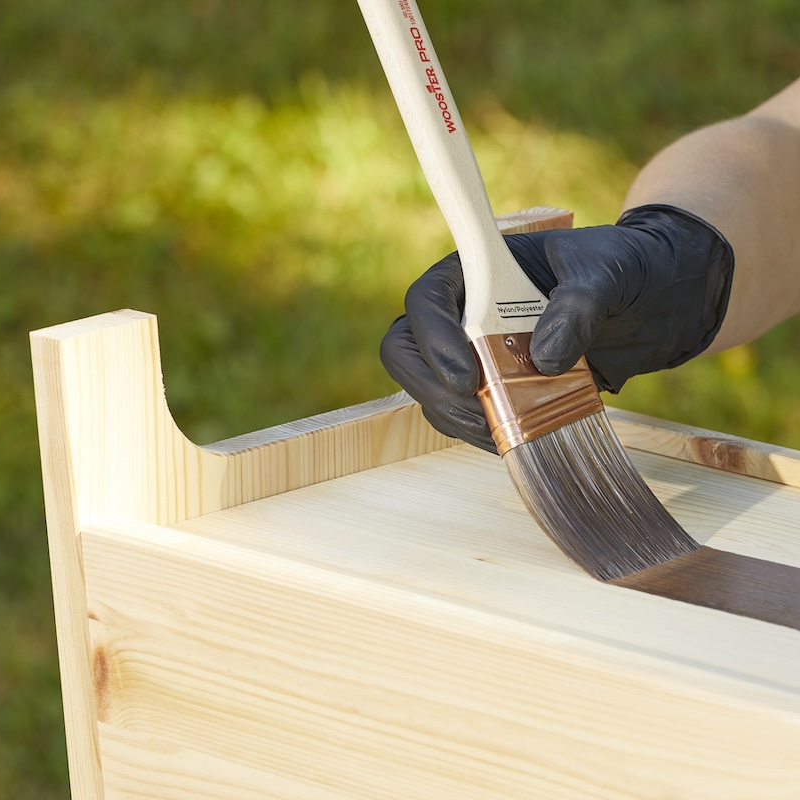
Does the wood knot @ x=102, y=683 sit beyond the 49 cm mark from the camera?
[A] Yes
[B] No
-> A
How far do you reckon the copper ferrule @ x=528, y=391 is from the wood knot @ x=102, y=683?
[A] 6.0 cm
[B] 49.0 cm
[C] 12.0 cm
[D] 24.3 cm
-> D
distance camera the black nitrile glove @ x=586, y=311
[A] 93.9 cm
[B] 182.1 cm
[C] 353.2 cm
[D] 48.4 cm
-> A
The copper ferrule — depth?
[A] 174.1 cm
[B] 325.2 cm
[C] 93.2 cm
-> C
